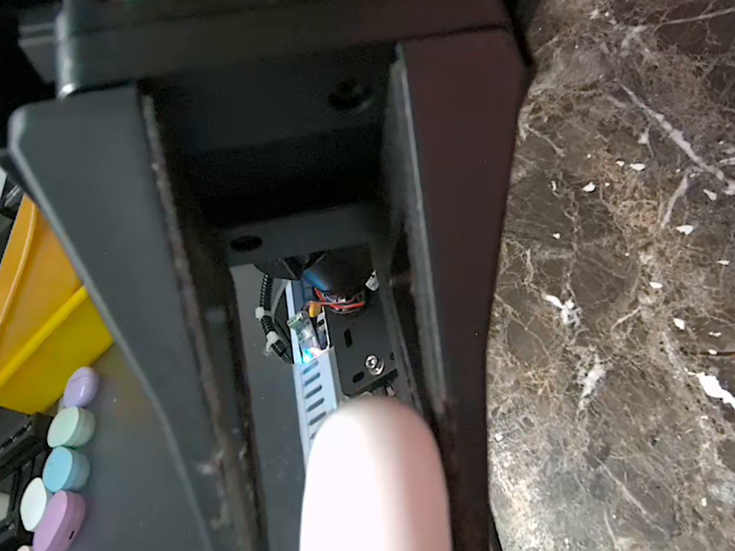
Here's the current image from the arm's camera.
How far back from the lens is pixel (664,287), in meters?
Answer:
0.33 m.
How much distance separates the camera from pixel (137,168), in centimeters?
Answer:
9 cm.
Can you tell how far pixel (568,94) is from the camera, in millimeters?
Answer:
435 mm.
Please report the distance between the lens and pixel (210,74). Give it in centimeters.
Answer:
9 cm.
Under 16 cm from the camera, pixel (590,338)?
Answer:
No.
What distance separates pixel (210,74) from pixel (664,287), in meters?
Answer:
0.31 m.
